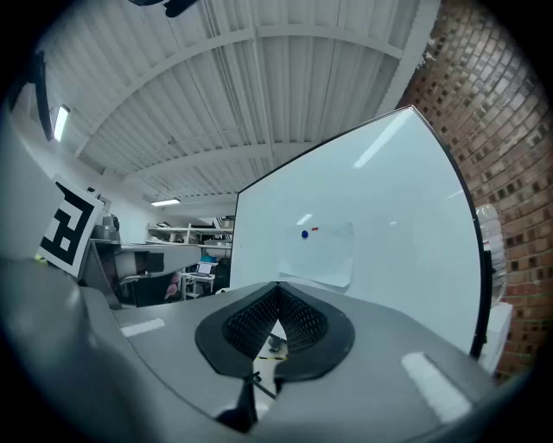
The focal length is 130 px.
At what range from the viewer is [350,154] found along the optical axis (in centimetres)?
43.2

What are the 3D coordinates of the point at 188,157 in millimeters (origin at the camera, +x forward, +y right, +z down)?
(2037, -1661, -1172)

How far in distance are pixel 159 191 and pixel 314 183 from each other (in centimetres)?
436.1

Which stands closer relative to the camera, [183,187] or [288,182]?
[288,182]

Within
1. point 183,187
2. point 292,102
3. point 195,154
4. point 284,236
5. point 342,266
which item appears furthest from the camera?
point 183,187

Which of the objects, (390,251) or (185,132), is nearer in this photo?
(390,251)

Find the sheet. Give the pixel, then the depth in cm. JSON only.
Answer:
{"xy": [328, 253], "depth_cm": 41.9}

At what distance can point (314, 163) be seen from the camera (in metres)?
0.54

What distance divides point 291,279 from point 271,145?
72.71 inches

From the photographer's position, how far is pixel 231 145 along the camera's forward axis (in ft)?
6.38

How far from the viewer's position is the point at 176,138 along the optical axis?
1.63m

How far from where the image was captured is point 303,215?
0.53 metres

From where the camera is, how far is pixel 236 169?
8.060ft

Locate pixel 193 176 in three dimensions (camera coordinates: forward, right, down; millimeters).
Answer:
(2557, -1891, -975)

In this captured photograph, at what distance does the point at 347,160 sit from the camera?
1.435ft

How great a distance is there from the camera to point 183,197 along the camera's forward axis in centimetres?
346.7

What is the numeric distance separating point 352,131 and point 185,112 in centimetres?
204.2

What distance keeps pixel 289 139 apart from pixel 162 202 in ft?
11.75
